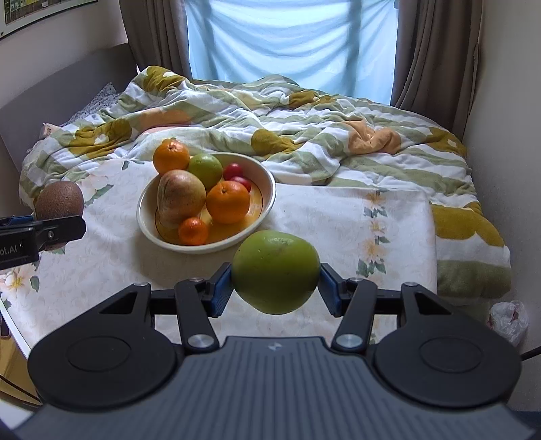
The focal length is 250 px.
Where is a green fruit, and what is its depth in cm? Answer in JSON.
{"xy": [275, 275], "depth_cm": 11.3}
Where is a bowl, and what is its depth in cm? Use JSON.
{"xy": [147, 205], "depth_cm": 33.5}
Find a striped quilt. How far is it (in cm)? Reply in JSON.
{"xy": [425, 156], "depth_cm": 74.8}
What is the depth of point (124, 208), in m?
0.367
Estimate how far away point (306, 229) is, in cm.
32.7
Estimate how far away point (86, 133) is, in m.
0.869
